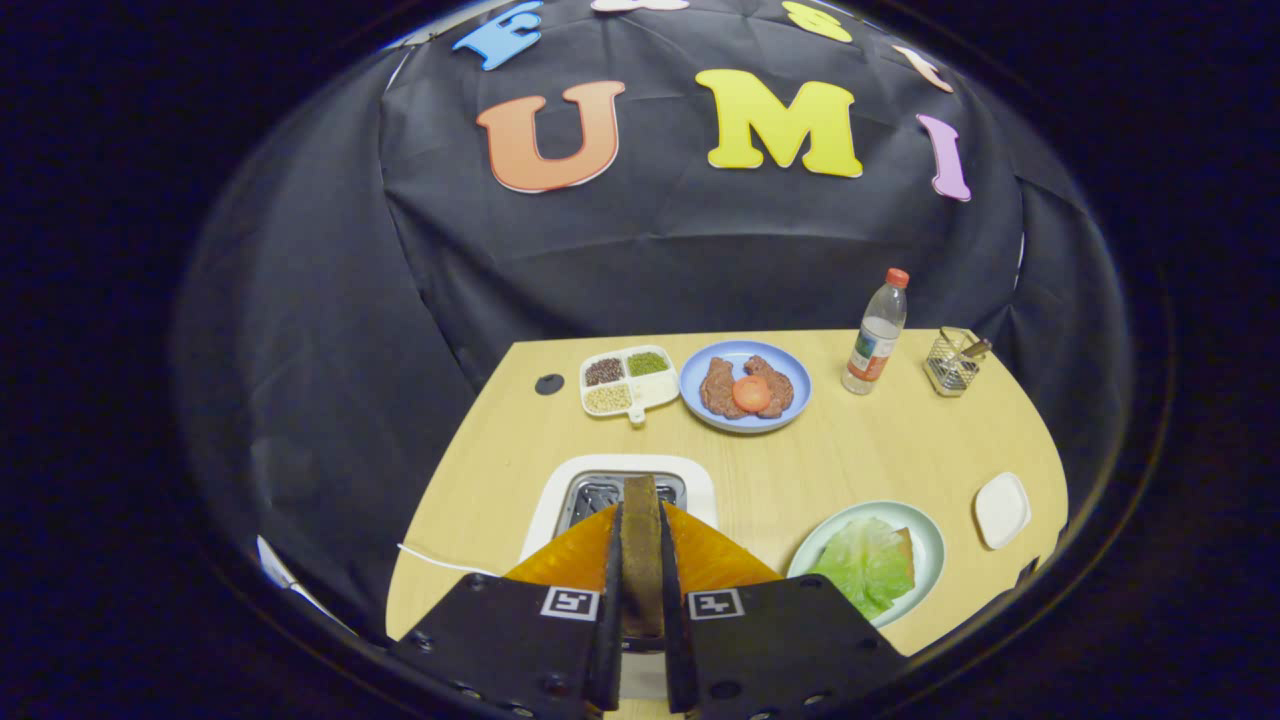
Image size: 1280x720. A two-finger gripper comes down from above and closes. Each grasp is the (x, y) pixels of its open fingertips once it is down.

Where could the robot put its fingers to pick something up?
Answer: [[727, 389], [774, 395]]

